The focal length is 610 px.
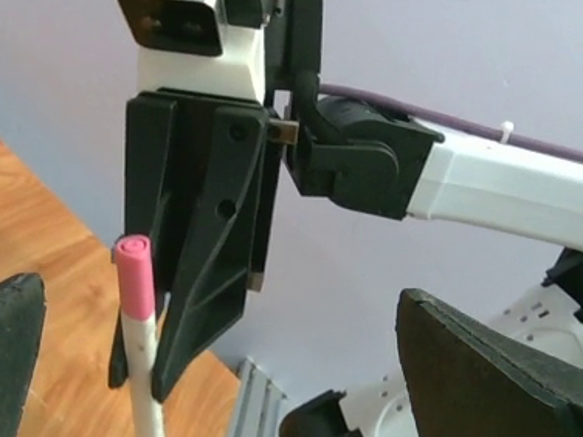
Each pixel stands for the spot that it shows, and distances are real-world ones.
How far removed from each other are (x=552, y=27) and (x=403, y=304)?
0.68m

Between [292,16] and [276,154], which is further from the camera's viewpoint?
[292,16]

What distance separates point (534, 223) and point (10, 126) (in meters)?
0.65

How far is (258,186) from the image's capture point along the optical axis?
269mm

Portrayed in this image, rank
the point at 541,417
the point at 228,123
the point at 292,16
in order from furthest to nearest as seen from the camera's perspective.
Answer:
the point at 292,16, the point at 228,123, the point at 541,417

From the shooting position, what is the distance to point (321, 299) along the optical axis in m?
0.81

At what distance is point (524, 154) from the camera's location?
399 millimetres

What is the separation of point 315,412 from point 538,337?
181 mm

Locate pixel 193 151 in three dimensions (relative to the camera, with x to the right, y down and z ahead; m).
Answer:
(-0.044, -0.030, 0.268)

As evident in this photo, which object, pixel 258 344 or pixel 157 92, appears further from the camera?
pixel 258 344

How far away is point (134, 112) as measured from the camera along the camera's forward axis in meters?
0.26

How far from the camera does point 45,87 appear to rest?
758 mm

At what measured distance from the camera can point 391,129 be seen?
356mm

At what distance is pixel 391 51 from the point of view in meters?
0.73

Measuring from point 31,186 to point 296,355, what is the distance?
1.351 feet

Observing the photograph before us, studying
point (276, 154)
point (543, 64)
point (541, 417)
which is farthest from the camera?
point (543, 64)

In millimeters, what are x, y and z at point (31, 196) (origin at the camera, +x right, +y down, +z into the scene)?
(-301, -26, 672)

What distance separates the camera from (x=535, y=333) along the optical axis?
0.47 m

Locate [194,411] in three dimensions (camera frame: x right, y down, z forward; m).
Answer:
(-0.101, 0.200, 0.620)

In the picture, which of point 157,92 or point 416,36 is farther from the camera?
point 416,36

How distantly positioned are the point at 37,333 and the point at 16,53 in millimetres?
722

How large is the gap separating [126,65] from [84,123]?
0.306 ft

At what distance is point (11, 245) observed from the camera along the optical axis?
570 millimetres
